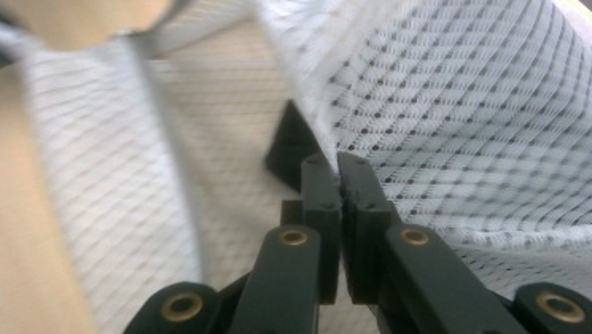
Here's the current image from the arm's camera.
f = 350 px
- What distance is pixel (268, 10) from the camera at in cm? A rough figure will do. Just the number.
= 11
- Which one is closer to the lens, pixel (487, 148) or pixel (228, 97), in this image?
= pixel (487, 148)
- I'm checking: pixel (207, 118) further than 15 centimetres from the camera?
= yes
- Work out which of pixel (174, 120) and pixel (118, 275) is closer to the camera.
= pixel (118, 275)
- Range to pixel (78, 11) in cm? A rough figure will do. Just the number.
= 20
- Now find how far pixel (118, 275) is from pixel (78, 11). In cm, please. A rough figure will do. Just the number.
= 16
